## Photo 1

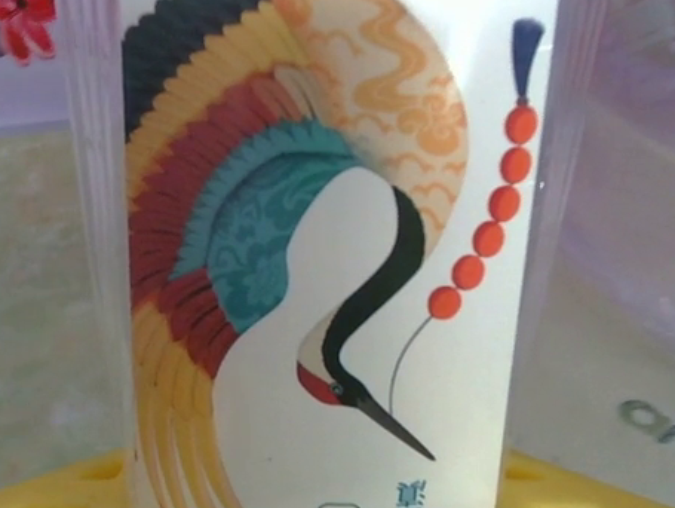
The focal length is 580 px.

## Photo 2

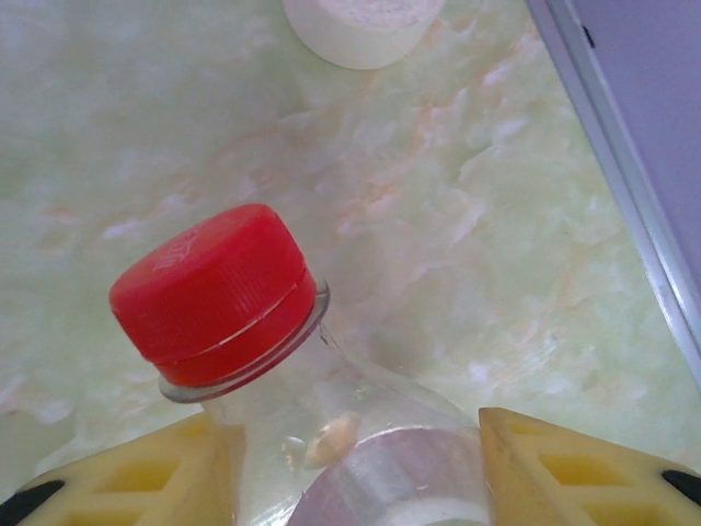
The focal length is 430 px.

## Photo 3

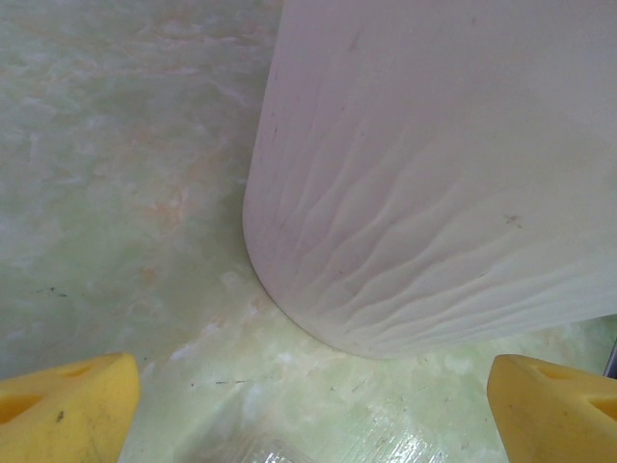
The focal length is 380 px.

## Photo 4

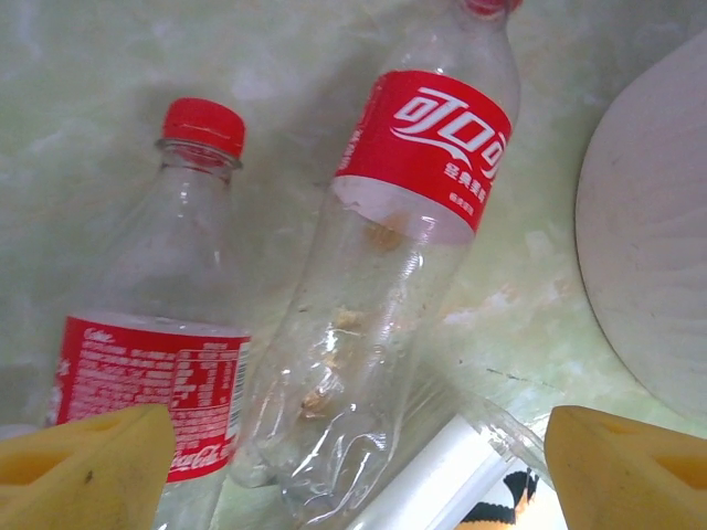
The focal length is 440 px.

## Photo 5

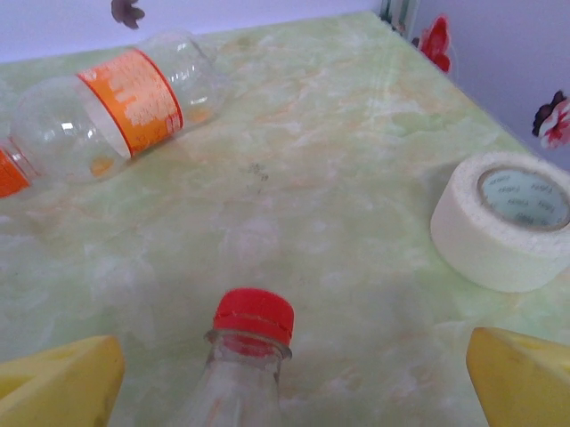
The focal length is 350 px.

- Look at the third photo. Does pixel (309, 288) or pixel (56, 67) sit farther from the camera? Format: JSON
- {"value": "pixel (56, 67)"}
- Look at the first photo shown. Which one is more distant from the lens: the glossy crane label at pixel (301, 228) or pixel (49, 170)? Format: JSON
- {"value": "pixel (49, 170)"}
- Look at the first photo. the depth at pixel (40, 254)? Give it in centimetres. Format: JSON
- {"value_cm": 44.3}
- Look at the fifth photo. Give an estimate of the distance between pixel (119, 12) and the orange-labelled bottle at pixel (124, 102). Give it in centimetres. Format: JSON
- {"value_cm": 23.3}
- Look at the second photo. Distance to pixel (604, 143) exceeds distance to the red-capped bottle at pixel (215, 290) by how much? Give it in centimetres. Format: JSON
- {"value_cm": 16.9}
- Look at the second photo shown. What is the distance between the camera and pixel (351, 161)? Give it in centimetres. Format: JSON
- {"value_cm": 18.6}
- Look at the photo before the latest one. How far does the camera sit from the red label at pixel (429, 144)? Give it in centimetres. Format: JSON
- {"value_cm": 15.1}
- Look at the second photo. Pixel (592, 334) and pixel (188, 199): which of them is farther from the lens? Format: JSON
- {"value": "pixel (592, 334)"}
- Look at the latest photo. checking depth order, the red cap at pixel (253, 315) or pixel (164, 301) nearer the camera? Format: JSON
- {"value": "red cap at pixel (253, 315)"}
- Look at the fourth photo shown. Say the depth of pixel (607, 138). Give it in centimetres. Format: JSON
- {"value_cm": 21.4}
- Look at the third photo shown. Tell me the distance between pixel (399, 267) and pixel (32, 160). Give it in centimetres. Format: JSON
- {"value_cm": 26.8}
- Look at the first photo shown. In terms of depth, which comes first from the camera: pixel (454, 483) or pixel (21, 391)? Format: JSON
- {"value": "pixel (454, 483)"}
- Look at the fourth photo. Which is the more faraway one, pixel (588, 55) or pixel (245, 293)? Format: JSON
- {"value": "pixel (588, 55)"}
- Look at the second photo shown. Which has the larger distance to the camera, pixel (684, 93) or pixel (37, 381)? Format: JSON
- {"value": "pixel (684, 93)"}
